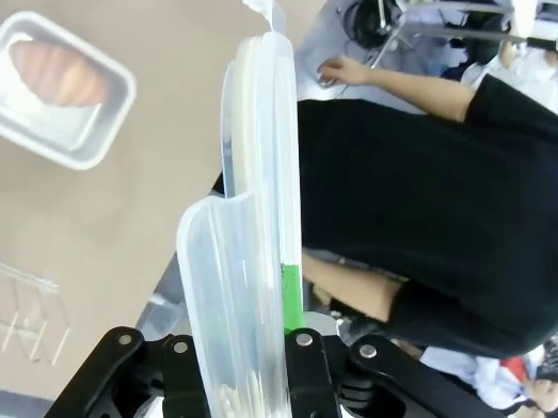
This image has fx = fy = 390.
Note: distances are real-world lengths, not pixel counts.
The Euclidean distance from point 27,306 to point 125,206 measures 8.3 inches.
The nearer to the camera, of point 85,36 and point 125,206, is point 85,36.
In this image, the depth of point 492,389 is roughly 68.4 inches.
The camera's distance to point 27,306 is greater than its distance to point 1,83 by 4.0 inches.
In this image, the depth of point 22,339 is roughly 18.3 inches.
